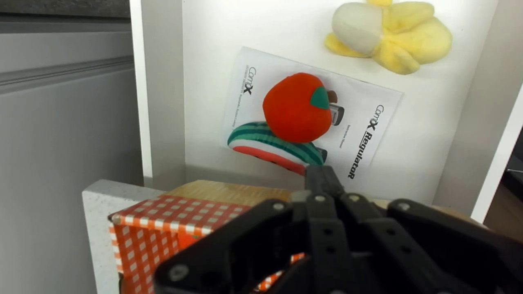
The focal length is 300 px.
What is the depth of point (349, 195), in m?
0.129
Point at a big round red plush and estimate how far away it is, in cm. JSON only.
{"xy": [296, 111], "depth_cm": 32.5}
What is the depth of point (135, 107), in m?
0.524
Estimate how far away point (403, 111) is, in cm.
38.6
